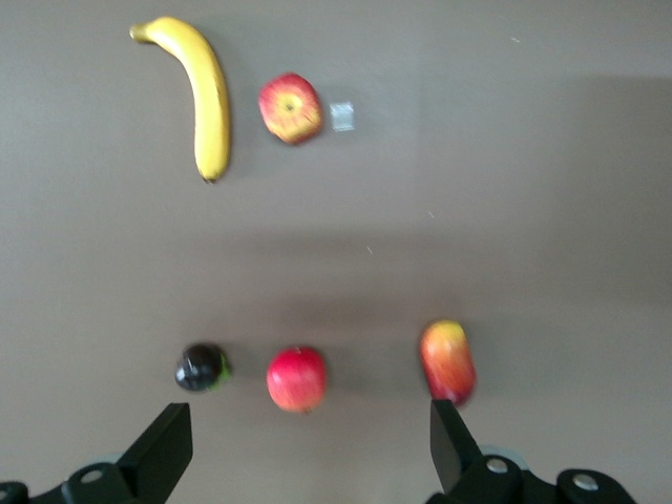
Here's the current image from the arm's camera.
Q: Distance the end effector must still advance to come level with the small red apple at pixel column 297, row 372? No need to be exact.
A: 33cm
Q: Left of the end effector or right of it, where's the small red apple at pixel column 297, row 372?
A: left
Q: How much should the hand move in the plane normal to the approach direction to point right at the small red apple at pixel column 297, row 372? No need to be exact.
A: 4cm to the left; 11cm down
